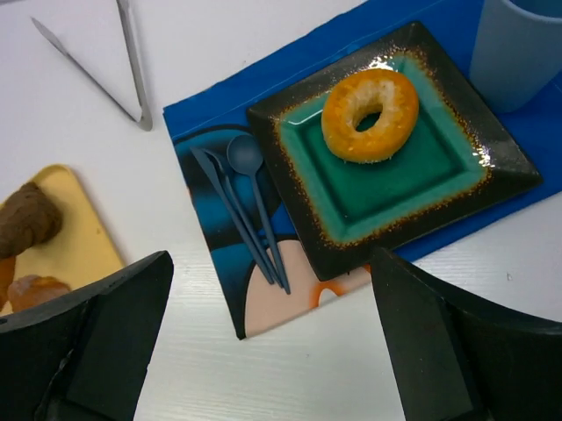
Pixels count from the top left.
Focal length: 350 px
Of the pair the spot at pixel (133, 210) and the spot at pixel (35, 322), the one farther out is the spot at pixel (133, 210).
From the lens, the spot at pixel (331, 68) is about 0.373 m away.
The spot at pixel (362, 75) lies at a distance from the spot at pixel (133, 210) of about 0.287 m.
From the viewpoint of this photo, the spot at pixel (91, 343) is 0.088 m away.
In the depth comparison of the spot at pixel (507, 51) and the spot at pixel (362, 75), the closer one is the spot at pixel (507, 51).
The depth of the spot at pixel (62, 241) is 0.408 m.
